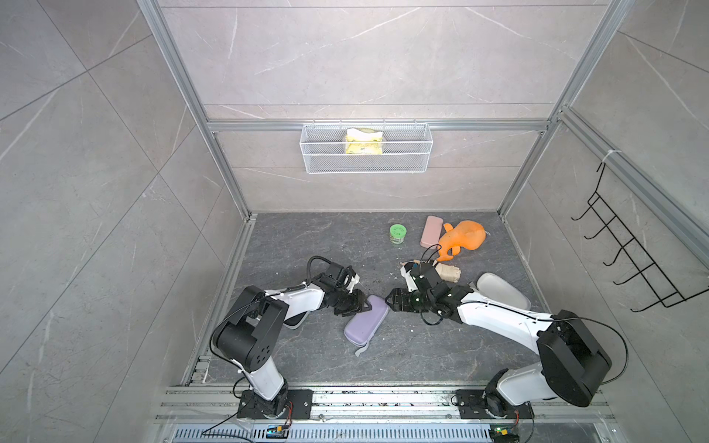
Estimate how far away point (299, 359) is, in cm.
83.5
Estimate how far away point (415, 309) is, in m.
0.77
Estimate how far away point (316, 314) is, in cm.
92.6
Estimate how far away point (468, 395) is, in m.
0.76
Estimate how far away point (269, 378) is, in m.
0.59
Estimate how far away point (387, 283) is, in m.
1.00
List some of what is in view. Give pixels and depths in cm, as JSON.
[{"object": "slotted metal base rail", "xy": [323, 416], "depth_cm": 74.3}, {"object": "orange watering can", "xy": [470, 234], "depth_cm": 105.6}, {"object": "green lidded jar", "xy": [398, 232], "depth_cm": 110.2}]
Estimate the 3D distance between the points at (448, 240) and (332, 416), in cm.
72.4
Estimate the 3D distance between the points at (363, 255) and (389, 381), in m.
0.46
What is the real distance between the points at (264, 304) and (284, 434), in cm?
45.9
